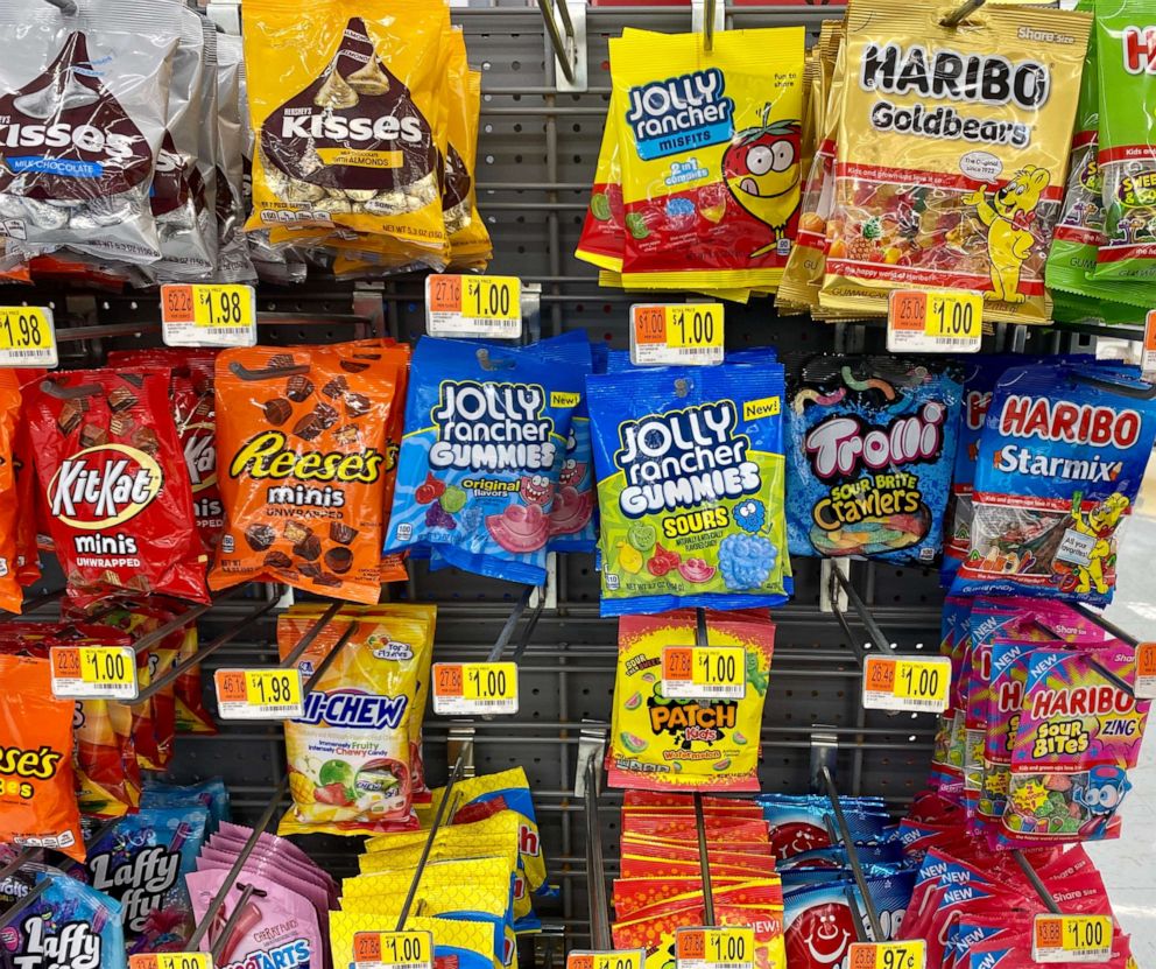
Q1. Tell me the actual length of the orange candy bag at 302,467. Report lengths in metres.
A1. Best guess, 0.188 metres.

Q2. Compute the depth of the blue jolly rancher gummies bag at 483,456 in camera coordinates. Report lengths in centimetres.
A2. 88.2 centimetres, roughly.

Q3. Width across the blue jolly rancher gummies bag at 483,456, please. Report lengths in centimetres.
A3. roughly 12.6 centimetres

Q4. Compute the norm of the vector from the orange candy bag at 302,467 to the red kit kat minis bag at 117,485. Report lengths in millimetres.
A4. Looks like 136 millimetres.

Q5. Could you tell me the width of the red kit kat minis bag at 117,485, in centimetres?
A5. It measures about 10.9 centimetres.

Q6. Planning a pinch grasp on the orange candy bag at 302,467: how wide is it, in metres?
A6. 0.130 metres

